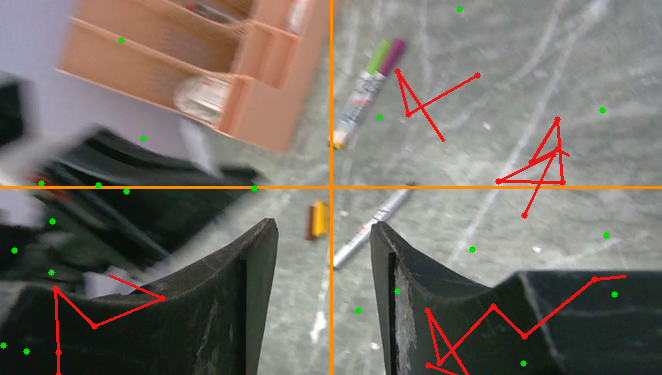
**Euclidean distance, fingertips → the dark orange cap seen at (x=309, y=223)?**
Something like 26.8 centimetres.

